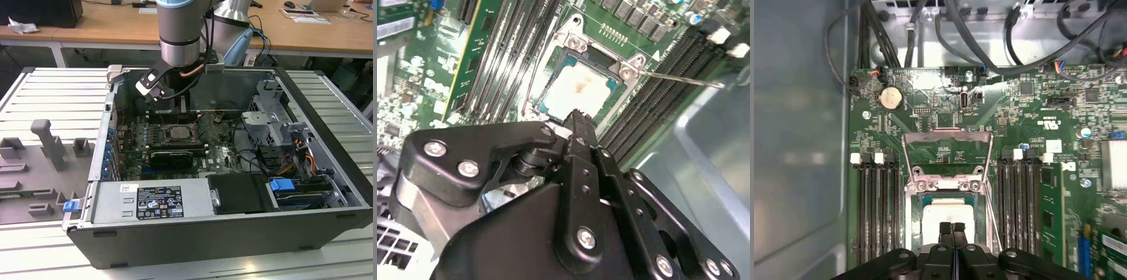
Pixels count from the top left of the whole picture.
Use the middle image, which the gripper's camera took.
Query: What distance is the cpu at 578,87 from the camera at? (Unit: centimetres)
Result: About 18 centimetres from the camera.
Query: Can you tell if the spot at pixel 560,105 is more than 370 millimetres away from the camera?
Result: Nope
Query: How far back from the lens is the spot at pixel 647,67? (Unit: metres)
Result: It's about 0.18 metres away.
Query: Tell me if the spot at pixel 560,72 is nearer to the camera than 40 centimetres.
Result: Yep
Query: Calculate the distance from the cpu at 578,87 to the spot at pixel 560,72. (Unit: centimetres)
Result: ~2 centimetres
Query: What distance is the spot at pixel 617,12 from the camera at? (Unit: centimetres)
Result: Roughly 15 centimetres from the viewpoint.
